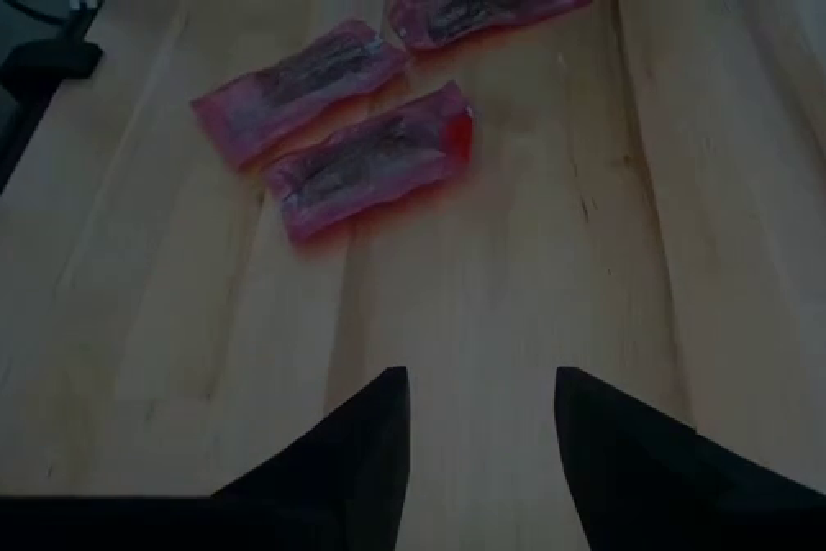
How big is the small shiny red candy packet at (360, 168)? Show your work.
Actual span ≈ 10.2 cm
Endpoints: (281, 202), (473, 120)
Span in the image = √((473 − 281)² + (202 − 120)²) = 209 px
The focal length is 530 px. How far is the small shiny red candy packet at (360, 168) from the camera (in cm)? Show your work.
Depth = focal length × actual span ÷ span in the image = 530 × 10.2 ÷ 209 = 25.9 cm
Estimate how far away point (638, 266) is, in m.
0.223
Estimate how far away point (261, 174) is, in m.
0.267
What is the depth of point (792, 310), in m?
0.207
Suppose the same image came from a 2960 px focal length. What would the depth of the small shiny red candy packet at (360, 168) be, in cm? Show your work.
Depth = focal length × actual span ÷ span in the image = 2960 × 10.2 ÷ 209 = 144.5 cm
